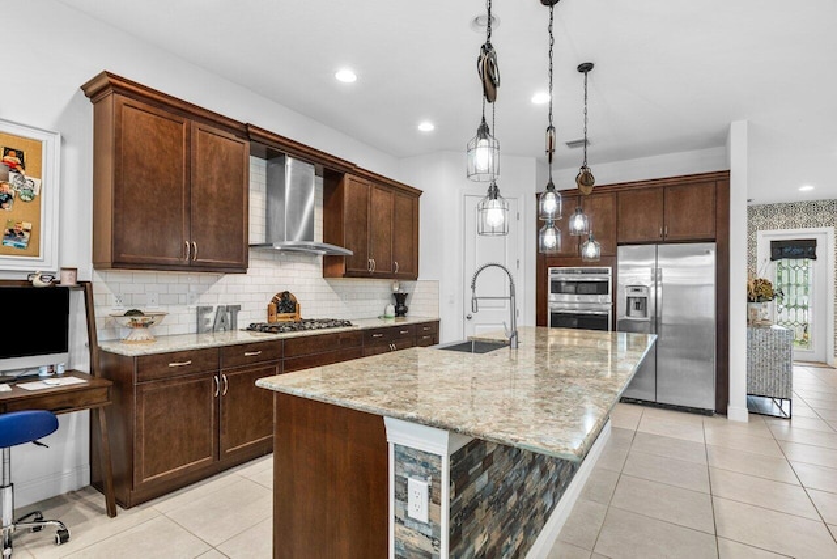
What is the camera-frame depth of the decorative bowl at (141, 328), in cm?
270.1
